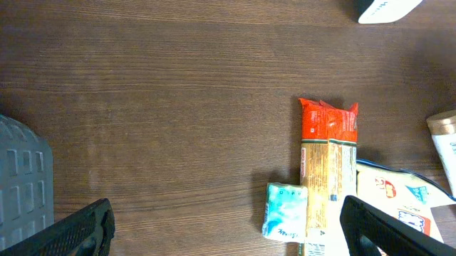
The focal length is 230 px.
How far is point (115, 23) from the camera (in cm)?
33.0
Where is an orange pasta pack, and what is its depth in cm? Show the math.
Position in the image: (330, 131)
Opposite edges: (301, 177), (355, 177)
Apparent size = 355 - 301 = 54 px
Actual size ≈ 7.7 cm
Depth = focal length * actual size / apparent size = 230 * 7.7 / 54 = 32.8 cm
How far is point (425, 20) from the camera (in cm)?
43.0
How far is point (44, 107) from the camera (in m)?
0.30
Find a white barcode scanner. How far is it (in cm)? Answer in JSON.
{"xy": [379, 11], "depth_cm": 36.9}
